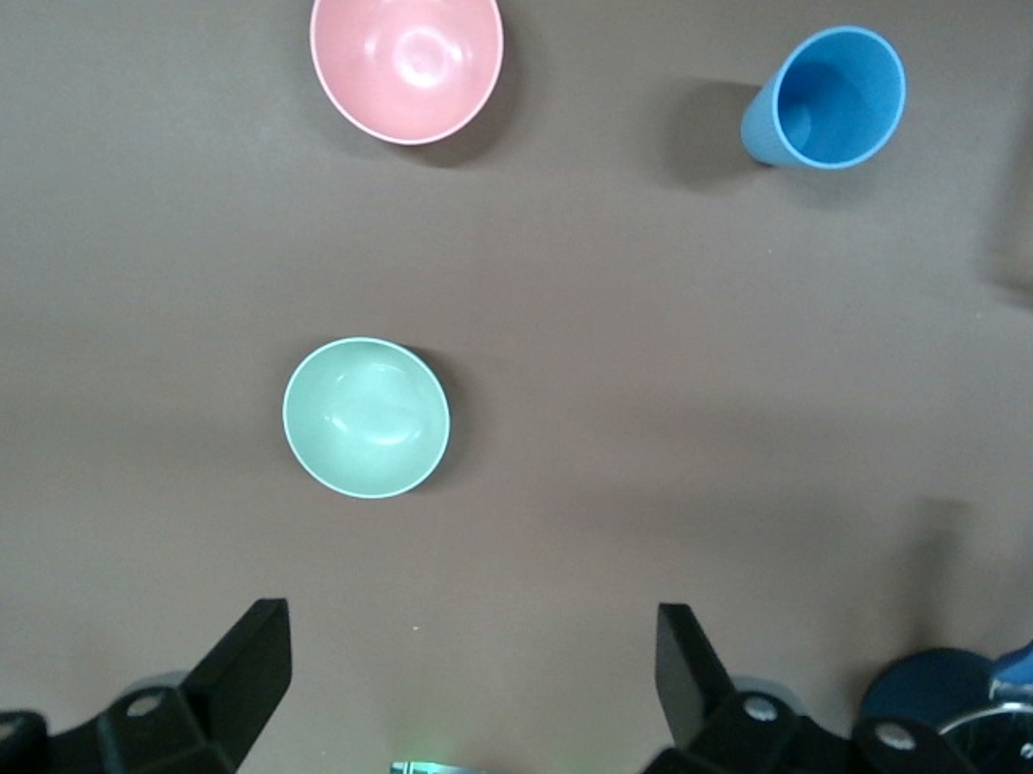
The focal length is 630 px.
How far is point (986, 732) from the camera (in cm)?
53.3
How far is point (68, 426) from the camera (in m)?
0.567
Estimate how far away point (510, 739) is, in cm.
64.3
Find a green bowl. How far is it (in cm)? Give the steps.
Location: (367, 423)
Edges: (283, 417), (449, 417)
Span in the image = 449 - 283 = 166 px
Real span ~ 13.6 cm
Depth = focal length * real span / span in the image = 630 * 13.6 / 166 = 51.6 cm
